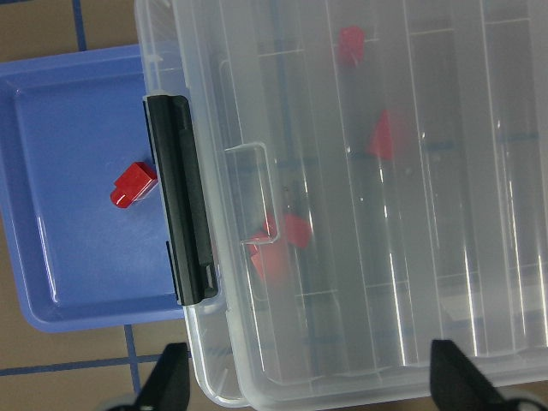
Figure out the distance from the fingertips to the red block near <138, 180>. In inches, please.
Approximately 14.2 inches

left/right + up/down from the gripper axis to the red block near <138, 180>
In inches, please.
6.9 inches to the left, 2.1 inches up

